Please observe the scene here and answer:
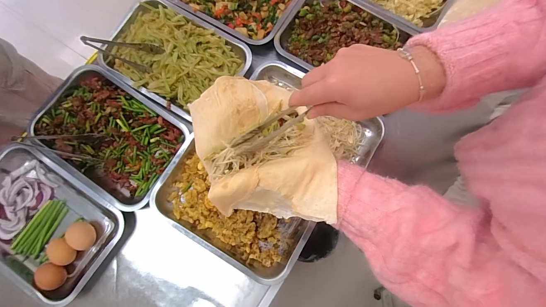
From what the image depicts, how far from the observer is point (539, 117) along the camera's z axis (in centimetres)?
23.8

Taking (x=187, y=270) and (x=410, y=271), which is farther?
(x=187, y=270)

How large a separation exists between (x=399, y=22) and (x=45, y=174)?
2.724ft

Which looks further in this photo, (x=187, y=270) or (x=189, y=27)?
(x=189, y=27)

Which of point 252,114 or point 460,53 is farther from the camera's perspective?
point 252,114

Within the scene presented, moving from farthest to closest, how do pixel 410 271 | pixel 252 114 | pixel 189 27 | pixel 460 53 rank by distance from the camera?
pixel 189 27, pixel 252 114, pixel 410 271, pixel 460 53

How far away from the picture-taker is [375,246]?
362mm

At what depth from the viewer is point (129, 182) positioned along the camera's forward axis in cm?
57.2

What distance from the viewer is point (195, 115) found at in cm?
39.4

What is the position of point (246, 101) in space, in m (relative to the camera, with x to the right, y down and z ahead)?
(-0.037, -0.072, 0.381)

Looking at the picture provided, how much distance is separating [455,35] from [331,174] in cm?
20.1

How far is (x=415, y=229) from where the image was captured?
321 millimetres

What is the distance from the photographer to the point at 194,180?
0.56 m

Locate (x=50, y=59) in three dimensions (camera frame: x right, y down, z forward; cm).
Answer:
(-119.5, -50.4, 147.5)

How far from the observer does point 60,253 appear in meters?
0.52

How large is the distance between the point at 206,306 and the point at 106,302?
0.636 ft

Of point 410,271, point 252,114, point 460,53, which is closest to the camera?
point 460,53

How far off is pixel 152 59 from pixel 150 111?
0.12 meters

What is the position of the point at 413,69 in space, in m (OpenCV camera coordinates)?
(0.134, -0.081, 0.263)

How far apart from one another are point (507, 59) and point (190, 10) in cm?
58.1

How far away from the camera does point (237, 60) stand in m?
0.61

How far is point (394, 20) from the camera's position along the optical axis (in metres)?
0.62

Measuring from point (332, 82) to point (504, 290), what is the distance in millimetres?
238
